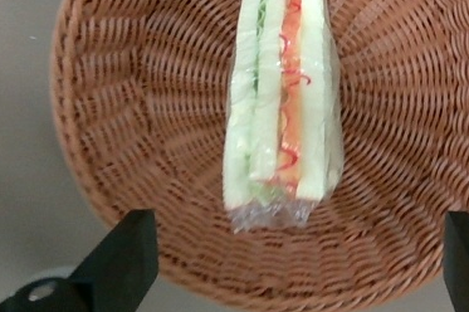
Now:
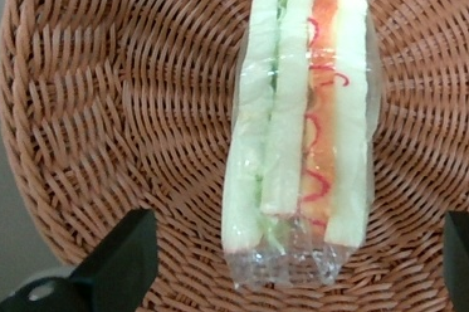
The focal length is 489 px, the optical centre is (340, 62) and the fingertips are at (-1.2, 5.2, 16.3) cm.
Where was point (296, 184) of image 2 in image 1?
[273, 158]
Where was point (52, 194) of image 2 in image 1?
[100, 183]
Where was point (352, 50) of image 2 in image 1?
[313, 57]
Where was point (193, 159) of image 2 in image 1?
[207, 149]
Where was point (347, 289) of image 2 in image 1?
[340, 244]
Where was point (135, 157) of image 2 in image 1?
[161, 151]
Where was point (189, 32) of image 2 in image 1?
[194, 48]
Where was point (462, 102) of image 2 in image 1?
[417, 86]
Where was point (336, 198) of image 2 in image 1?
[302, 166]
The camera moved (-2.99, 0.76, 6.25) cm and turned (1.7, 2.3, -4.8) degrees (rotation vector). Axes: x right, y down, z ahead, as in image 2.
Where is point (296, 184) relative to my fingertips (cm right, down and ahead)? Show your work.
In image 1: (273, 158)
Lens distortion: small
With the camera's turn undone = (273, 158) rotated by (-1.7, -2.3, 4.8) degrees = (244, 167)
Parallax in x = 244 - 296 = -52 px
Pixels from centre = 244 - 340 = -96 px
Depth = (focal length · move right - pixels from centre · move ahead) / parallax = (489 · (-2.99) - (-96) · 6.25) / (-52) = (-1462.11 - (-600)) / (-52) = -862.11 / (-52) = 16.6 cm
Right of the camera = (x - centre x) · depth / focal length = (296 - 340) · 16.6 / 489 = -1.5 cm
Down from the camera = (y - centre y) · depth / focal length = (184 - 62) · 16.6 / 489 = 4.1 cm
Offset = (right, down, depth) - fingertips = (-1.5, 4.1, 16.6) - (-1.2, 5.2, 16.3) = (-0.3, -1.1, 0.3) cm
Is that point where the fingertips would close? maybe
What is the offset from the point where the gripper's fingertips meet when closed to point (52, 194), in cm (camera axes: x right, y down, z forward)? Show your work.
In image 1: (100, 183)
Lens distortion: small
With the camera's turn undone = (100, 183) rotated by (-1.7, -2.3, 4.8) degrees = (63, 179)
Parallax in y = 179 - 194 = -15 px
Pixels from centre = 179 - 62 = 117 px
Depth = (focal length · move down - pixels from centre · move ahead) / parallax = (489 · 0.76 - 117 · 6.25) / (-15) = (371.64 - 731.25) / (-15) = -359.61 / (-15) = 24.0 cm
Right of the camera = (x - centre x) · depth / focal length = (52 - 340) · 24.0 / 489 = -14.1 cm
Down from the camera = (y - centre y) · depth / focal length = (194 - 62) · 24.0 / 489 = 6.5 cm
Offset = (right, down, depth) - fingertips = (-14.1, 6.5, 24.0) - (-1.2, 5.2, 16.3) = (-12.9, 1.3, 7.7) cm
Is that point where the fingertips would close? no
